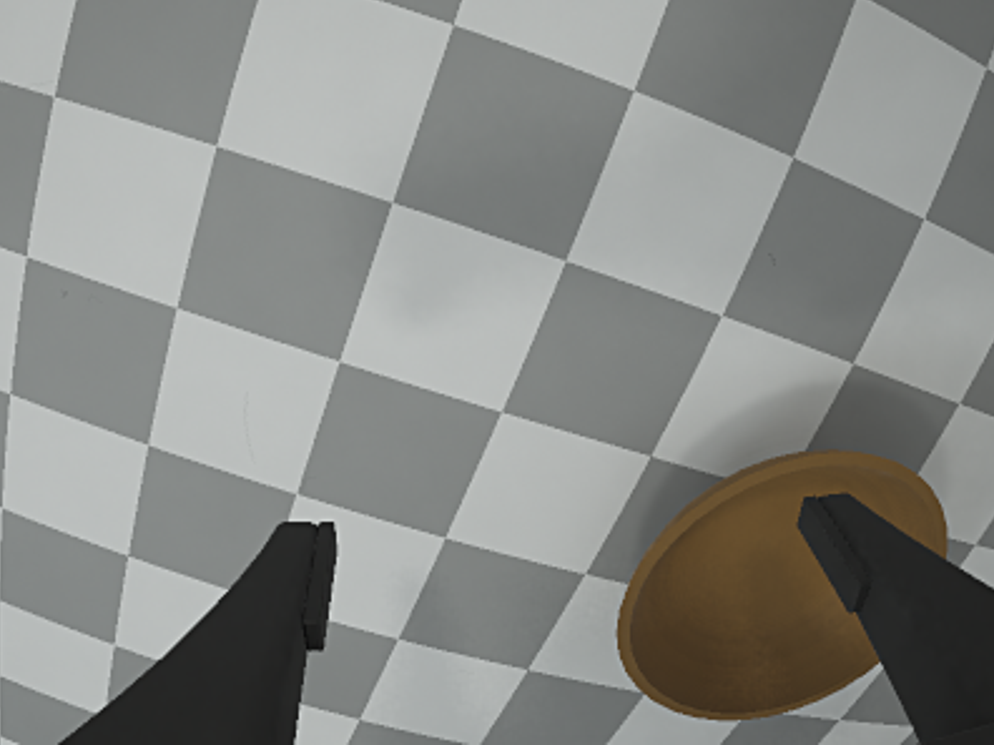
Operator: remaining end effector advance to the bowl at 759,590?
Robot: That'd be 0.047 m.
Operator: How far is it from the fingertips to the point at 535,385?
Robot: Looks like 0.053 m.
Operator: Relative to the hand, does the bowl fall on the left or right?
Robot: The bowl? right.
